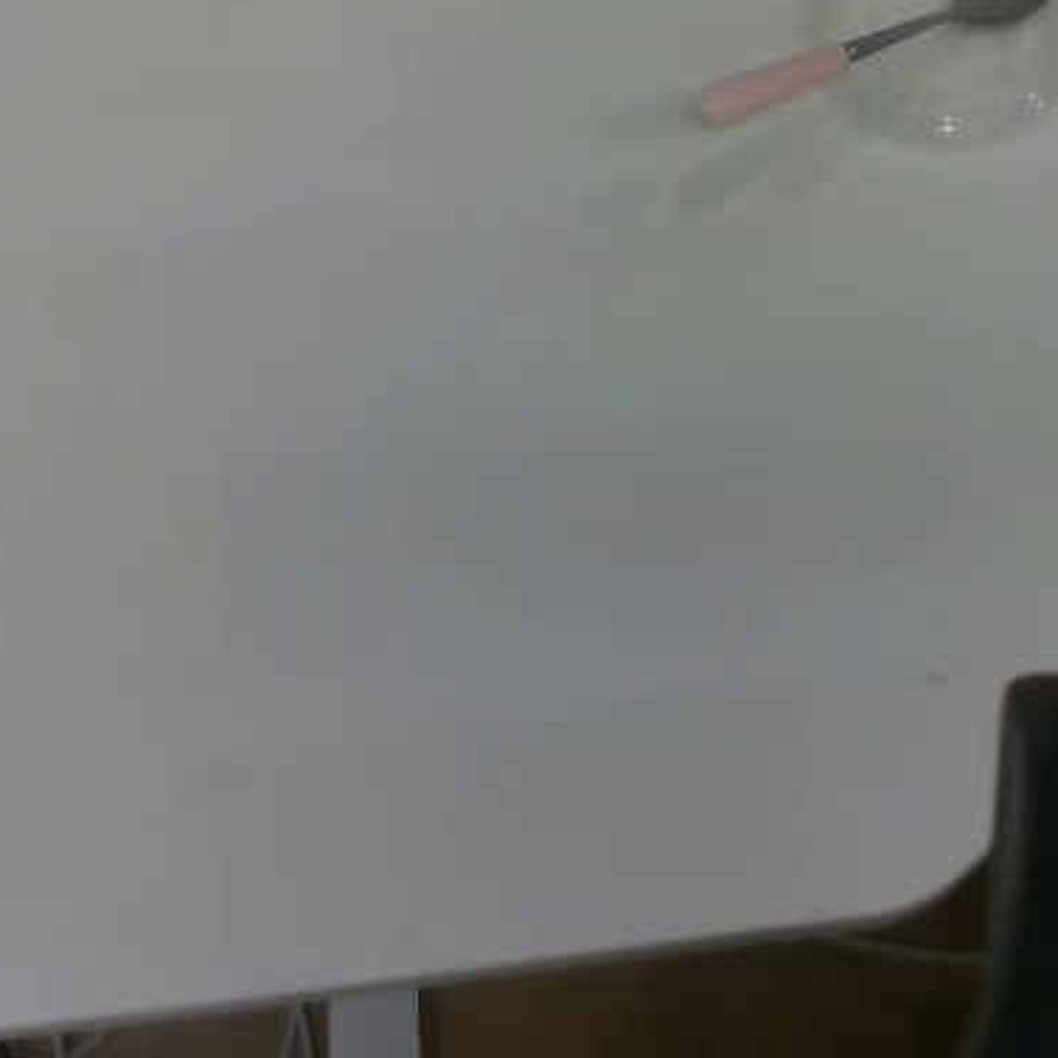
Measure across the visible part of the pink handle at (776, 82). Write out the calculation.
Real span ≈ 5.1 cm
Edge pixels: (701, 113), (847, 54)
Apparent span = sqrt((847 - 701)^2 + (113 - 54)^2) = 157 px
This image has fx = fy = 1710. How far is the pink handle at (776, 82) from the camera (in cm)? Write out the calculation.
Distance from the camera = focal length * real span / apparent span = 1710 * 5.1 / 157 = 55.5 cm
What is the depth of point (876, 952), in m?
1.30
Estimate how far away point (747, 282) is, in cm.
52.9
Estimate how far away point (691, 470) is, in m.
0.50
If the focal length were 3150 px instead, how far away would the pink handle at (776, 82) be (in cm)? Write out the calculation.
Distance from the camera = focal length * real span / apparent span = 3150 * 5.1 / 157 = 102.3 cm
